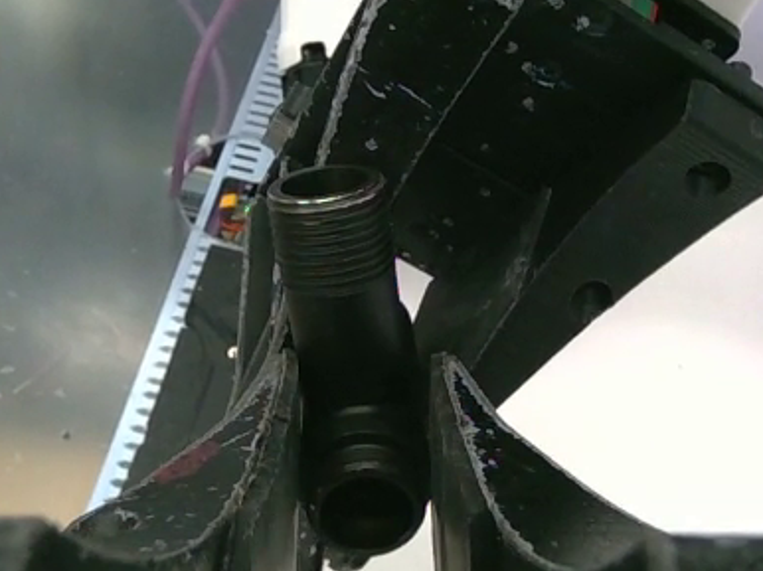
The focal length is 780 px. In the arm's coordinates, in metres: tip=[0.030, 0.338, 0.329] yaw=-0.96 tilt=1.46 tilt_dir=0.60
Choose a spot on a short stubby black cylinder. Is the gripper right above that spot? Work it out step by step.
Short stubby black cylinder: at (364, 396)
Where the gripper would land: (373, 374)
Error right in the image ≈ -0.004 m
Error up in the image ≈ -0.009 m
Image right, in the arm's axes = (cos(yaw), sin(yaw)) = (cos(-0.96), sin(-0.96)) = (0.574, -0.819)
Image up, in the arm's axes = (-sin(yaw), cos(yaw)) = (0.819, 0.574)
Move = error right × image right + error up × image up = -0.004 × (0.574, -0.819) + (-0.009) × (0.819, 0.574) = (-0.010, -0.002) m
Goal = tip + move = (0.030, 0.338) + (-0.010, -0.002) = (0.020, 0.336) m
Length of the move = √((-0.010)² + (-0.002)²) = 0.010 m
Lined up (within 0.02 m)? 0.010 < 0.02, so yes
